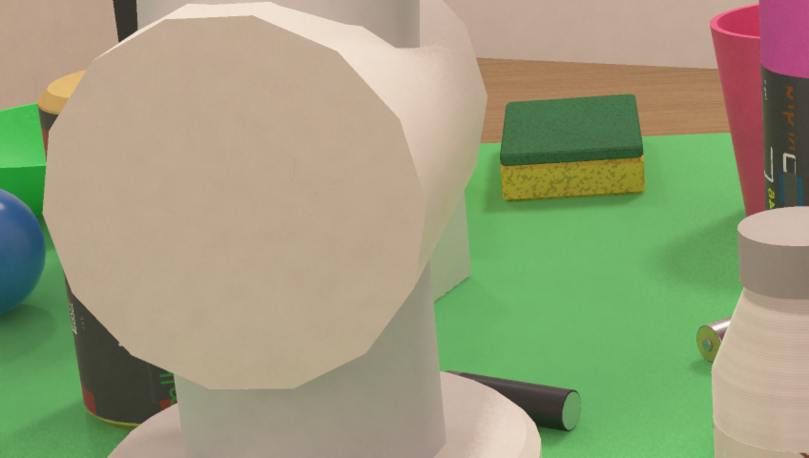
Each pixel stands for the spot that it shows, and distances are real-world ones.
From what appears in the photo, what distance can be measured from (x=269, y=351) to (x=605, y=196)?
42.2 cm

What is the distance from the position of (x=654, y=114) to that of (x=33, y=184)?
3263 millimetres

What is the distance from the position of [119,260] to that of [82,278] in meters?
0.012

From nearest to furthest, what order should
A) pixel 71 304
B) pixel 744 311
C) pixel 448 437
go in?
pixel 744 311
pixel 448 437
pixel 71 304

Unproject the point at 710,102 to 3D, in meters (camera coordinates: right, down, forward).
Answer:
(0.685, -0.283, 4.110)

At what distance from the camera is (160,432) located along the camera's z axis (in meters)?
0.562

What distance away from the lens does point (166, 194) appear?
0.467 m

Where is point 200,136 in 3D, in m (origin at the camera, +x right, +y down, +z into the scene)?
(-0.051, -0.023, 0.460)

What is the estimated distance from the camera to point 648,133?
3911 millimetres

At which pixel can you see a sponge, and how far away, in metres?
(571, 148), 0.869 metres

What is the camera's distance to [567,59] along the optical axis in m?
4.628

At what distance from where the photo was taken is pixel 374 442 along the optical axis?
1.659 feet

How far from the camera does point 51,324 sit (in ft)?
2.528

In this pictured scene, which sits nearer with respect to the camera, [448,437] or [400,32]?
[400,32]

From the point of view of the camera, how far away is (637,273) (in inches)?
30.12

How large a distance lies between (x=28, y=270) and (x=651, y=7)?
3.805 m

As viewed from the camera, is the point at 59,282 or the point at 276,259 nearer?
the point at 276,259

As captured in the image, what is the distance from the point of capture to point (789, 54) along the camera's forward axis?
0.586 m
